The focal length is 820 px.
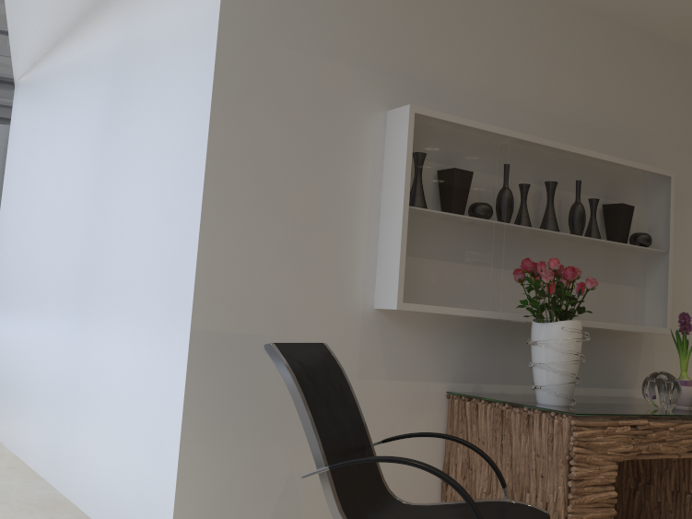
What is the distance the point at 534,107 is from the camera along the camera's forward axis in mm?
4362

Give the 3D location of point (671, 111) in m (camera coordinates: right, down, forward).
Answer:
(1.96, -0.90, 5.02)

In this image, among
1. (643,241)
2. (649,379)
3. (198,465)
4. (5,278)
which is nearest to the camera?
(198,465)

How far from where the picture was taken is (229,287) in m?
3.34

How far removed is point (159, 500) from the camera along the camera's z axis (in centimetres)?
330

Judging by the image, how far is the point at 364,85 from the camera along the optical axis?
3742 millimetres

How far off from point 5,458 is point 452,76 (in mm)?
3708

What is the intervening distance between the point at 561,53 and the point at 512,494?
2.37 metres

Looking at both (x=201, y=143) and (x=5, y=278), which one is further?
(x=5, y=278)

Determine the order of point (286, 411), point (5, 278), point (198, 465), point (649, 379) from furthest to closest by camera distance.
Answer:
point (5, 278) > point (649, 379) > point (286, 411) > point (198, 465)

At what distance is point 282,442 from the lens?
346 cm

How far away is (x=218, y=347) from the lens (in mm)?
3302

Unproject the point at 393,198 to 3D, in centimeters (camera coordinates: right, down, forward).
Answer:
(22, -28, 370)

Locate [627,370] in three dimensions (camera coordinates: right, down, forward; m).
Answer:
(1.58, 0.62, 4.71)

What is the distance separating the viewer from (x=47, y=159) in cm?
560

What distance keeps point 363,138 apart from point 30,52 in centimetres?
354

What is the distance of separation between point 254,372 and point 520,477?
1.20 meters

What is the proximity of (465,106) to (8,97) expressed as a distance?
570 cm

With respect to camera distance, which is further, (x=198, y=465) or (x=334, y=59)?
(x=334, y=59)

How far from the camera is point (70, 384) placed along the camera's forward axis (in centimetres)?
452

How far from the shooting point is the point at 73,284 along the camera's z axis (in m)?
4.70

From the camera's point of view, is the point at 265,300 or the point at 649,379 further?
the point at 649,379

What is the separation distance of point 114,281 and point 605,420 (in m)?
2.38
